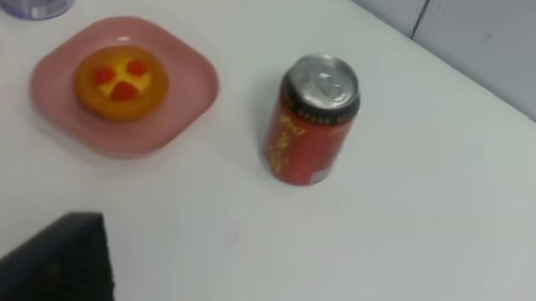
Distance from the end of the fingers to the red can, please. -> 440 mm.
